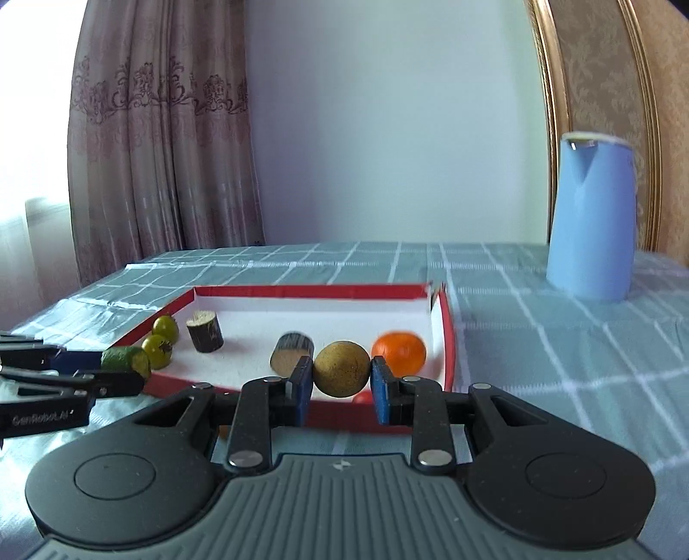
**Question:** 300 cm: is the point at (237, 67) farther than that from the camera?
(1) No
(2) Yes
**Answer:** 1

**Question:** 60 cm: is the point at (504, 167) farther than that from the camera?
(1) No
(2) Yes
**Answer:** 2

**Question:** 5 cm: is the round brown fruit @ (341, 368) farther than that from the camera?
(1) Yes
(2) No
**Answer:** 1

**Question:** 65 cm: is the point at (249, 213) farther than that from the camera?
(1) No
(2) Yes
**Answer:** 2

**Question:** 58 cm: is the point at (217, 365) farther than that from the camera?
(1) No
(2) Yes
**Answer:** 1

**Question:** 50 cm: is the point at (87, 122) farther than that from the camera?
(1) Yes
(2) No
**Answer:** 1

